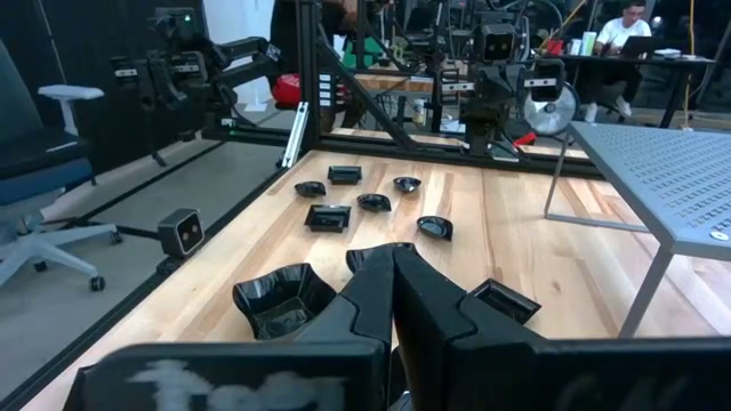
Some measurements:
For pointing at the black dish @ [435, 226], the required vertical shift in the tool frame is down.
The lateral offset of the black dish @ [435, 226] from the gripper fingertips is 9 cm right.
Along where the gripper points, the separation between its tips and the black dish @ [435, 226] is 39 cm.
